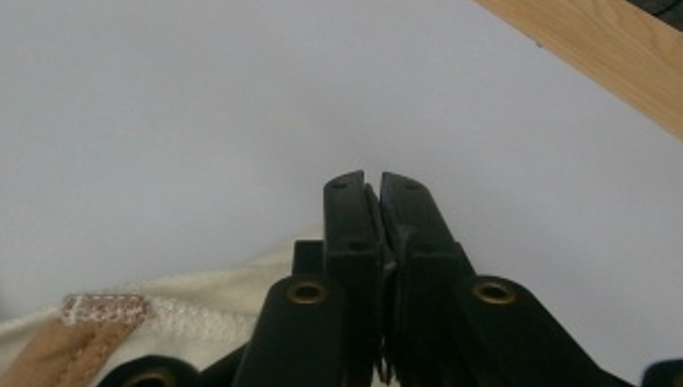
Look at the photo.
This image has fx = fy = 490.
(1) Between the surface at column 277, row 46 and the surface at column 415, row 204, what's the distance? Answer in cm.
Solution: 19.3 cm
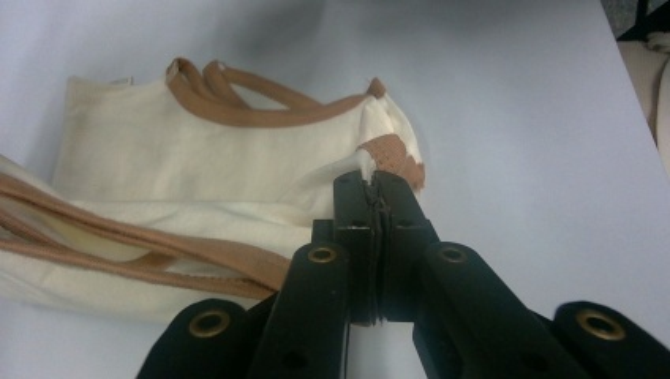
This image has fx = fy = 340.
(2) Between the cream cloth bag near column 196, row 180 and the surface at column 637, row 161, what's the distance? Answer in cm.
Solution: 22.9 cm
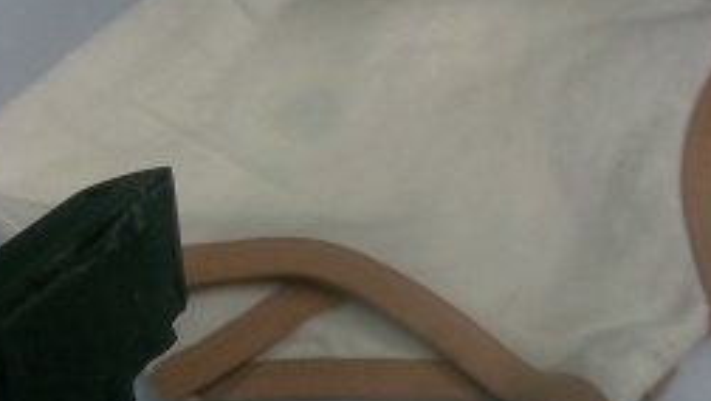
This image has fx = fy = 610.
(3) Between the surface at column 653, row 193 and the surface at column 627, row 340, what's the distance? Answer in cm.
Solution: 4.9 cm
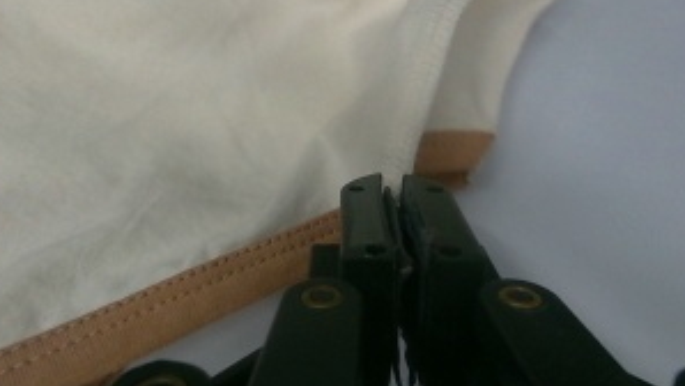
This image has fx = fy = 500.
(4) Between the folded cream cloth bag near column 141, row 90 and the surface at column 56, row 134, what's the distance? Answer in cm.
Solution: 3.1 cm
